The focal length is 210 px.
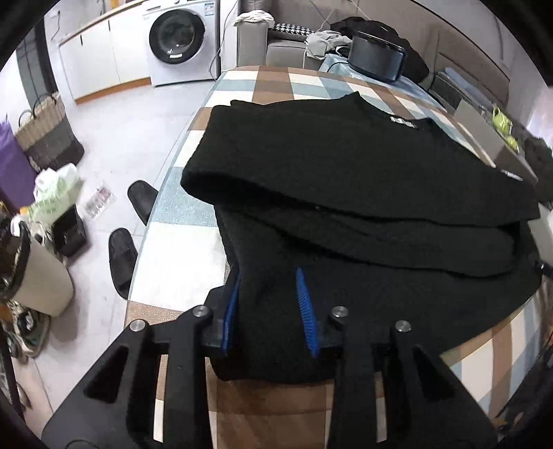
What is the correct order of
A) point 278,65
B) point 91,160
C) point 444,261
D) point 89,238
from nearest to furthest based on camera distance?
point 444,261 → point 89,238 → point 91,160 → point 278,65

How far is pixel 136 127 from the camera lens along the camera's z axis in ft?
4.11

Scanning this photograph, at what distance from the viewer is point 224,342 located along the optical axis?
65 millimetres

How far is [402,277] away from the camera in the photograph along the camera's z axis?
5.48 inches

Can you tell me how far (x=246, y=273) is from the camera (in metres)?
0.12

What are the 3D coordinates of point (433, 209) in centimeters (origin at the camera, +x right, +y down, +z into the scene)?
(17.3, -1.1, 17.7)

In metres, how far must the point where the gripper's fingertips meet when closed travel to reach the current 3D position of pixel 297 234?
0.04

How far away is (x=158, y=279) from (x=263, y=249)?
9.1 cm

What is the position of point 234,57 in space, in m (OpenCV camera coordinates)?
(-0.323, -1.498, 1.520)

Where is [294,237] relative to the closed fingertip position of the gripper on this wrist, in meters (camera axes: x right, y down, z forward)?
(0.018, -0.022, 0.017)

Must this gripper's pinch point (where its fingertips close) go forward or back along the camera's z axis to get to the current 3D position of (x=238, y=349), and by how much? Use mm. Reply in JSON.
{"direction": "back", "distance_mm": 29}

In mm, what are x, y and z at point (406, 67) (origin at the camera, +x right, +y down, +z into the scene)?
(1105, -1222, 1106)

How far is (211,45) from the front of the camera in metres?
1.37

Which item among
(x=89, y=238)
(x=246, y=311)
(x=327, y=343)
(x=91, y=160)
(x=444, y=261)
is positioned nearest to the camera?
(x=327, y=343)

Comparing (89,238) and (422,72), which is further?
(422,72)

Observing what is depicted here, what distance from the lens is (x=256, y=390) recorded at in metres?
0.11

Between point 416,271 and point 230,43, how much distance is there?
2.11 meters

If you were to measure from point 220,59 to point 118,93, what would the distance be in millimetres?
1365

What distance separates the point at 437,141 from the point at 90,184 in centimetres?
151.9

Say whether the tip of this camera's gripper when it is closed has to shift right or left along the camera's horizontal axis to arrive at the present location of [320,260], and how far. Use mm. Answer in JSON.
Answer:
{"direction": "right", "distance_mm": 36}

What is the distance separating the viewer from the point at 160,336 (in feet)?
0.22

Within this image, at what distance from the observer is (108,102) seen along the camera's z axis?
1.61 metres

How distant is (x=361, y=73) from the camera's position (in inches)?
32.35

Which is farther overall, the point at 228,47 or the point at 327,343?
the point at 228,47

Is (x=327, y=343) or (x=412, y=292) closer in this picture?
(x=327, y=343)

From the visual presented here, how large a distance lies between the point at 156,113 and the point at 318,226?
1759 mm

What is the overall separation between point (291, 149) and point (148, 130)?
1465 millimetres
